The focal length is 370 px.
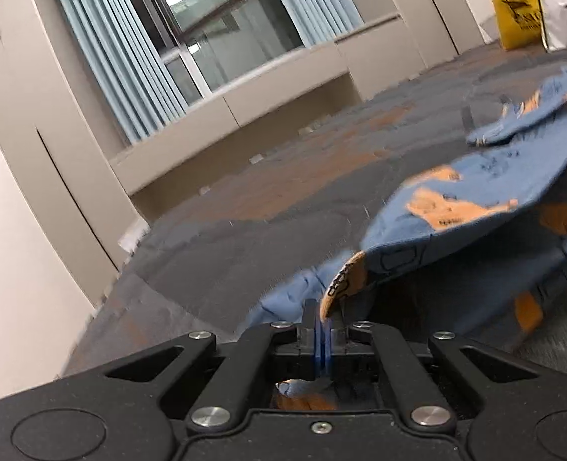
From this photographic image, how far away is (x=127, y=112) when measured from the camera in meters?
2.238

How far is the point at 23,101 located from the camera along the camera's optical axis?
167.4 cm

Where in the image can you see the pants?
(518, 194)

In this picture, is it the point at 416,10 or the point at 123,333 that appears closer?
the point at 123,333

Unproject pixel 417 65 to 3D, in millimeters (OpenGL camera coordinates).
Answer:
(802, 1010, -2021)

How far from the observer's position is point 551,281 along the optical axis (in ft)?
0.521

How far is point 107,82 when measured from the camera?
2161 millimetres

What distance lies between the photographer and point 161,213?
7.390ft

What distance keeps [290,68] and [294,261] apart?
1.755m

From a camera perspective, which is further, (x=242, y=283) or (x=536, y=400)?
(x=242, y=283)

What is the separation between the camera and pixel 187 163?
227.4cm

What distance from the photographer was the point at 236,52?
8.551ft

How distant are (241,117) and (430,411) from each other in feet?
6.538

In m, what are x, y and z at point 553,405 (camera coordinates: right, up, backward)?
(0.054, -0.037, -0.056)

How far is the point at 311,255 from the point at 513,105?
0.423m

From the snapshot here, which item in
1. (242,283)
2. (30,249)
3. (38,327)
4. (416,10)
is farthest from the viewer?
(416,10)

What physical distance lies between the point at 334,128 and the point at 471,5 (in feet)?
5.804

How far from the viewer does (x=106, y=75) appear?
2149 mm

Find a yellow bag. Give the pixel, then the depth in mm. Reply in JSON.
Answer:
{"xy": [516, 8], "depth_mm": 833}

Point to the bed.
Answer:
[268,194]
